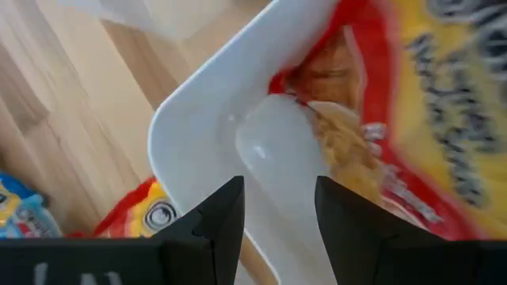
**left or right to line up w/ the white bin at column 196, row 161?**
Relative to the gripper, the white bin at column 196, row 161 is on the left.

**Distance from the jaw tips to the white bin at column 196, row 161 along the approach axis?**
The axial distance from the jaws to the white bin at column 196, row 161 is 2.7 cm.

